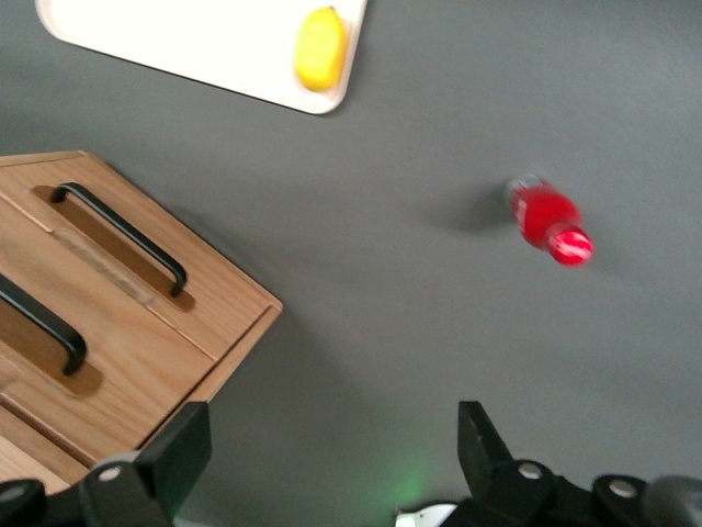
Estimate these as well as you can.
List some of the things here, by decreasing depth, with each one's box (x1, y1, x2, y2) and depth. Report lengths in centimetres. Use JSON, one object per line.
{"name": "white tray", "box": [36, 0, 367, 114], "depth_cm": 48.2}
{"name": "wooden drawer cabinet", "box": [0, 152, 282, 467], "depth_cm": 43.2}
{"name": "yellow lemon", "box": [295, 7, 348, 91], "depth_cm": 42.5}
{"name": "red bottle", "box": [506, 175, 595, 267], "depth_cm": 35.6}

